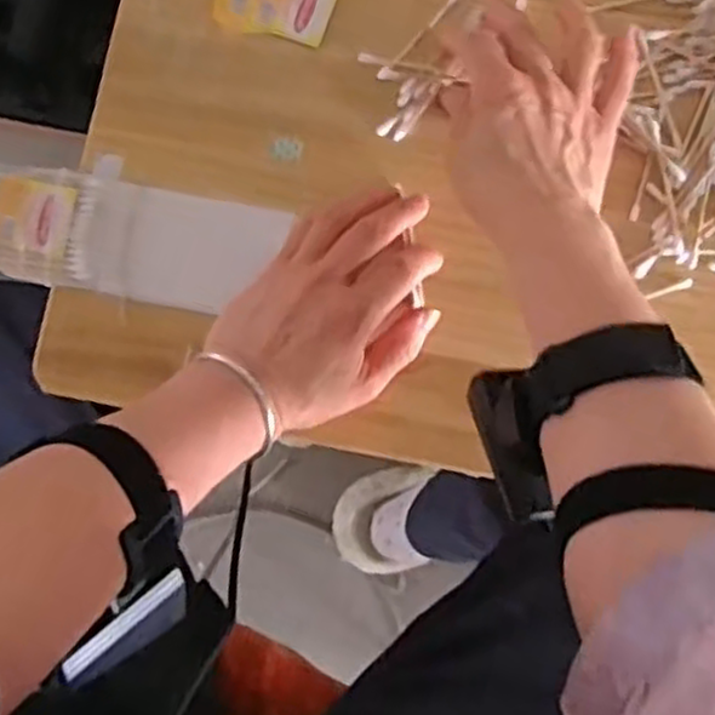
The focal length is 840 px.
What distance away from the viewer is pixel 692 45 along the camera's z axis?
48.5cm

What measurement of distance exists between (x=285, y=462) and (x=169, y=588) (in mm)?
632

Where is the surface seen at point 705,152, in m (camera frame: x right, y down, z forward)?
(0.203, -0.121, 0.484)

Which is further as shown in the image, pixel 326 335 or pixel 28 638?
pixel 326 335

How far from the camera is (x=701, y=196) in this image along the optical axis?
48.5cm

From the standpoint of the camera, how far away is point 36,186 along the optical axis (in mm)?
469

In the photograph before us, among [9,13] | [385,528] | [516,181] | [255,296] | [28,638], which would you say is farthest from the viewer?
[9,13]

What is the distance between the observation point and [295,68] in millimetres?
488

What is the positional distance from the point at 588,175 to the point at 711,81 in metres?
0.14

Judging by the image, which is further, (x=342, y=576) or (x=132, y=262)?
(x=342, y=576)

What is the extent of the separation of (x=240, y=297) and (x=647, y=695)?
0.28 metres

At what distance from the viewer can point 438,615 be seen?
55.6 cm

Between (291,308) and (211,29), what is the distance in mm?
191

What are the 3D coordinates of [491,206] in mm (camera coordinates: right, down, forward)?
(67, -77, 419)

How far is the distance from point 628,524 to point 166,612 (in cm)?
21.6

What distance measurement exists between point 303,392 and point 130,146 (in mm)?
188

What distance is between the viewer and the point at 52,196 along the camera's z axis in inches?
18.60

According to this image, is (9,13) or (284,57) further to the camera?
(9,13)

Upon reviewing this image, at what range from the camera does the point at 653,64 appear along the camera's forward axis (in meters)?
0.49

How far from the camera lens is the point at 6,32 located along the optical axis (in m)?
1.10

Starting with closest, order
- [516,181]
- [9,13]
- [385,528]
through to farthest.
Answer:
1. [516,181]
2. [385,528]
3. [9,13]

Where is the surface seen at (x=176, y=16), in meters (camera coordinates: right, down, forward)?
(-0.112, -0.210, 0.489)

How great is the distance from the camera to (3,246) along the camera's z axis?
477mm
